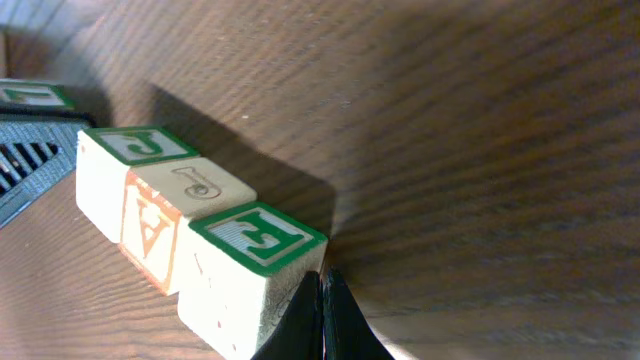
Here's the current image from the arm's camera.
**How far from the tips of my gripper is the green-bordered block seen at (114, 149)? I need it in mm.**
The gap is 79 mm.

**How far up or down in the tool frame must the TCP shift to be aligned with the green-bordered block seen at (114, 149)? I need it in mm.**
Go 36 mm up.

